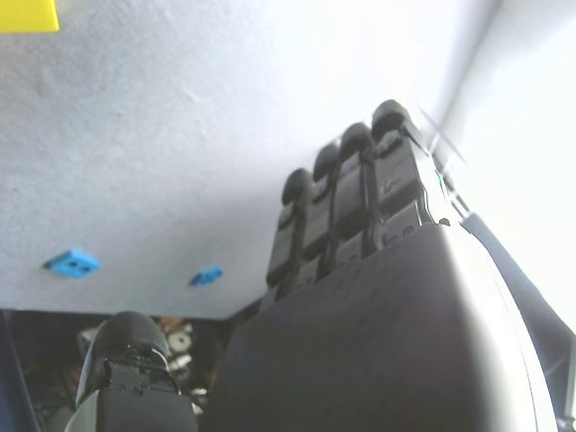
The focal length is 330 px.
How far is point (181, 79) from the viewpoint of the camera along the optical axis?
0.229 metres

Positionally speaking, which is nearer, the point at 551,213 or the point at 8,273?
the point at 8,273

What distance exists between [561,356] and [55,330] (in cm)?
160.1

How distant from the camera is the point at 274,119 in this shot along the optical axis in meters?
0.315

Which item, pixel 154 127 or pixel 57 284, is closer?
pixel 154 127

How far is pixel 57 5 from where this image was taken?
0.524 feet

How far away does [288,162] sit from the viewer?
1.293 feet

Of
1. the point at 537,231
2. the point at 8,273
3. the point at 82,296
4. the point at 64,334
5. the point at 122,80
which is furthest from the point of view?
the point at 64,334

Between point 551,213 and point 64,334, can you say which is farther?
point 64,334

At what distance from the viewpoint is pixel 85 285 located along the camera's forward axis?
37.9 centimetres

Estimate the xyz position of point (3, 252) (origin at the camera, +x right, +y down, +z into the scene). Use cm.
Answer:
(-23.0, 2.9, 26.8)

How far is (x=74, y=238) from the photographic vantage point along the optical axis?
0.302 metres

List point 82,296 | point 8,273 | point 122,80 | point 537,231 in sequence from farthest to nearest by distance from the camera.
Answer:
point 537,231 → point 82,296 → point 8,273 → point 122,80

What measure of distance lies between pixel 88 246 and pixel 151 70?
195 mm

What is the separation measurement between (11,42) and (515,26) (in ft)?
1.462

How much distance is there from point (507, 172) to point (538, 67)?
0.624ft

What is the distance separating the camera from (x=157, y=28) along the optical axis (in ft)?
0.634

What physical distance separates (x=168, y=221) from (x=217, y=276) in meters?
0.254

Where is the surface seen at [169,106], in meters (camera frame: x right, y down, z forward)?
(-0.084, -0.078, 0.240)

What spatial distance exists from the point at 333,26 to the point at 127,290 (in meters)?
0.400

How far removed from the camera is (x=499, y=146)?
0.496 m

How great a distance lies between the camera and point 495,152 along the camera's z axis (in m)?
0.509

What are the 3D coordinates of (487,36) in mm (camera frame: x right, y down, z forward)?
(242, -219, 395)
